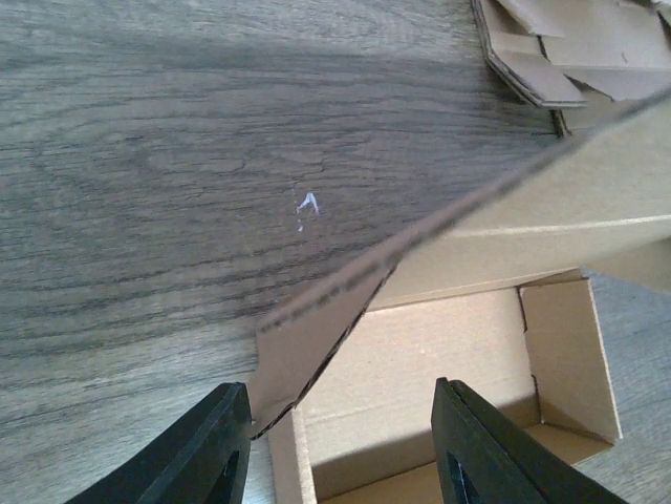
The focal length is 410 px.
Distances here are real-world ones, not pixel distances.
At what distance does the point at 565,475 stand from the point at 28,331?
196mm

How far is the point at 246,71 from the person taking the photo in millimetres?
227

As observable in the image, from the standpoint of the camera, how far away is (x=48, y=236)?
0.581 ft

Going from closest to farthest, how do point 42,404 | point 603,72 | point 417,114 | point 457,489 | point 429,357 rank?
point 457,489 → point 42,404 → point 429,357 → point 417,114 → point 603,72

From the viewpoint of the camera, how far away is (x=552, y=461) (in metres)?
0.06

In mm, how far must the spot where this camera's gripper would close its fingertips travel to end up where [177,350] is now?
122

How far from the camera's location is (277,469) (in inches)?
7.40

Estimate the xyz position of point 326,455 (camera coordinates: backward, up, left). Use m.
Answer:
(-0.208, -0.101, 0.007)

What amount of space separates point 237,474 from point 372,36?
263mm

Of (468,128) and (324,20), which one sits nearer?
(324,20)

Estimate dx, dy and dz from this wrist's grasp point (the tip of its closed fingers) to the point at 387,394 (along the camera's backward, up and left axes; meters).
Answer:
(-0.131, -0.042, -0.026)

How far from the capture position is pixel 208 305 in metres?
0.20

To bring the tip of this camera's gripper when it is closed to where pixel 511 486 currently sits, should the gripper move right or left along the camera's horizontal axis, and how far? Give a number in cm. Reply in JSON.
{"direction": "right", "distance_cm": 2.4}

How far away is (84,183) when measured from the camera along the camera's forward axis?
18.6cm

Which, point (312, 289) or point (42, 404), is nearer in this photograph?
point (42, 404)

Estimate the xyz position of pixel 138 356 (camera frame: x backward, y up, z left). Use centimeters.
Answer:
(-18.3, -4.5, 9.0)

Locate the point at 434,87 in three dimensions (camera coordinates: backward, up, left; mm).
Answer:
(-279, 114, -65)

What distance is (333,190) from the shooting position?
0.24 meters

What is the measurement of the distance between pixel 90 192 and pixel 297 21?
0.15 m

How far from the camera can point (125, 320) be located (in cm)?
18.3

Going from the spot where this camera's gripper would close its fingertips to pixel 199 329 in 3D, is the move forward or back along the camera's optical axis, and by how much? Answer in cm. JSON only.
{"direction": "forward", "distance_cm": 10.0}

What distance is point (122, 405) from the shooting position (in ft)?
0.58

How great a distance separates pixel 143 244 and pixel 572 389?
25.4 cm

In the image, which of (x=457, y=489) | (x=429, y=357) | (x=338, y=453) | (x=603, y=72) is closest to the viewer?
(x=457, y=489)

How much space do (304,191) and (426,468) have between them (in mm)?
166

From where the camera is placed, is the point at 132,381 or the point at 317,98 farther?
the point at 317,98

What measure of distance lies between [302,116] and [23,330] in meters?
0.17
